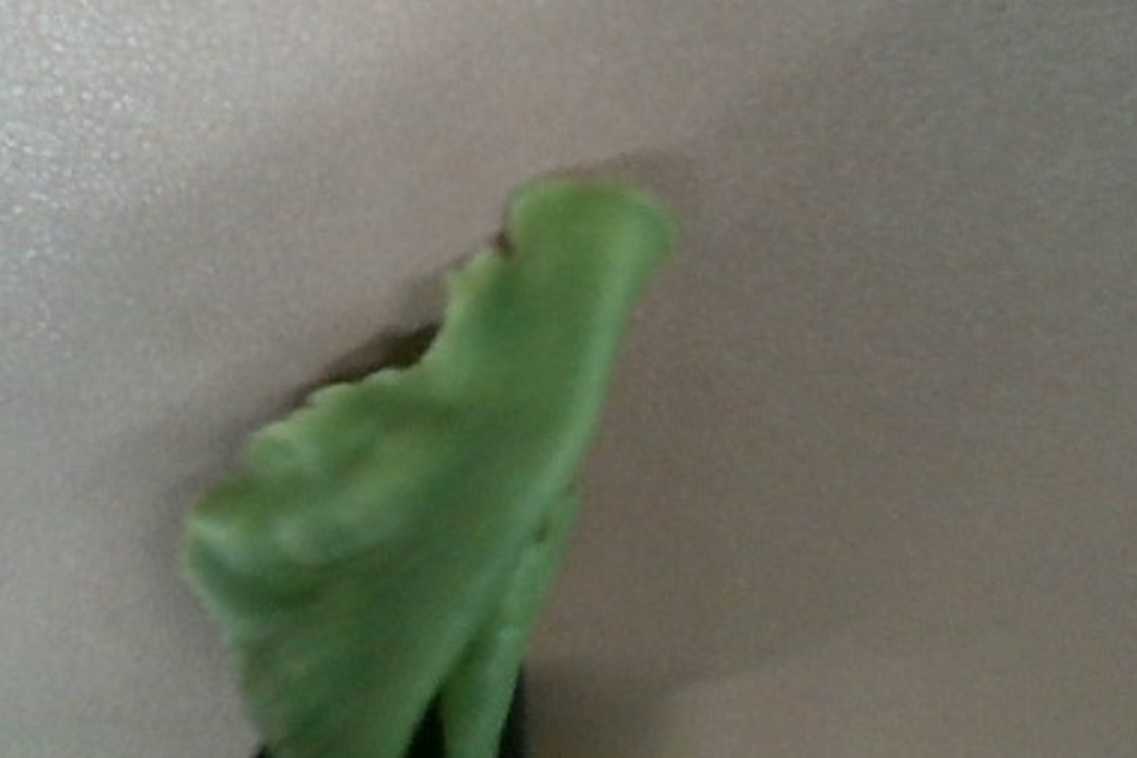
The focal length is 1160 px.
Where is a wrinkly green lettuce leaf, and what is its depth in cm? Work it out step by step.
Location: (374, 559)
Opposite edges: (188, 524), (531, 628)
Size in the image = √((531 - 188)² + (628 - 524)²) = 358 px
True size ≈ 4.1 cm
Depth = focal length × true size / size in the image = 1160 × 4.1 / 358 = 13.3 cm
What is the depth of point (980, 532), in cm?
14.7
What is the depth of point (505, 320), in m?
0.126
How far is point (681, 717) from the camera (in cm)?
15.7
